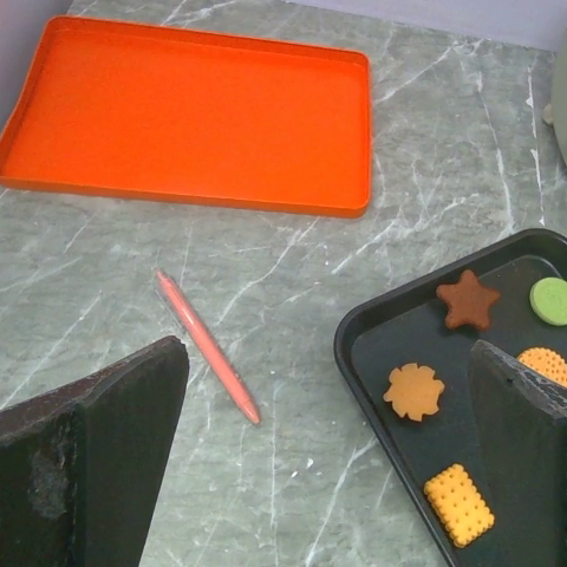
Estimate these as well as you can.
After a horizontal flip of this frame, like a selfie preview, where would the baking tray seen at 168,112 appear: left or right?
Answer:
right
If a scanner read the photo column by column starting from the right, which would it reach first: the green round or the star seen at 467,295?
Answer:
the green round
From the camera's view, the space between the star and the green round lies on which side of the star, left or right?
Answer:
right
